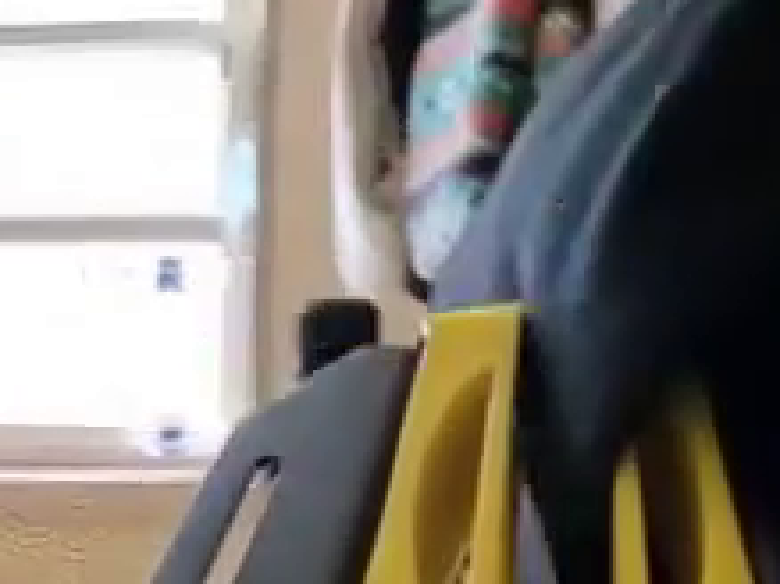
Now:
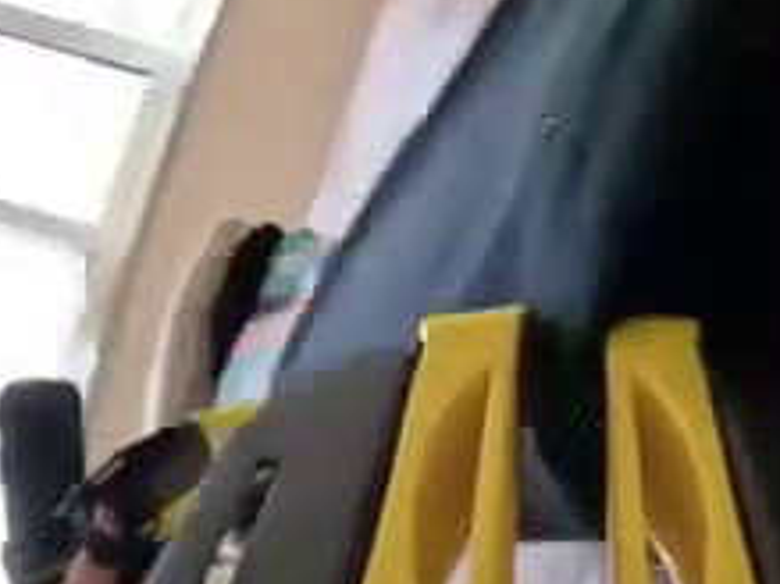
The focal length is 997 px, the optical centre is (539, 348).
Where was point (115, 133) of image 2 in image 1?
out of view
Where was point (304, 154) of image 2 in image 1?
out of view
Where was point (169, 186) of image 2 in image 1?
out of view
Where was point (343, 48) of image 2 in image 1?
out of view
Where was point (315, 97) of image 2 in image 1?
out of view
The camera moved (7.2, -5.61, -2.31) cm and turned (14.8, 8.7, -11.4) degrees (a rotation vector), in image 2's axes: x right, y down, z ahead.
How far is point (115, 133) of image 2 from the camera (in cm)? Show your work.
Same point in image 1: out of view, so can't triangulate
Estimated depth ≈ 201.2 cm
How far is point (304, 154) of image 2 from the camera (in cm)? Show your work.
Same point in image 1: out of view, so can't triangulate
Estimated depth ≈ 193.6 cm
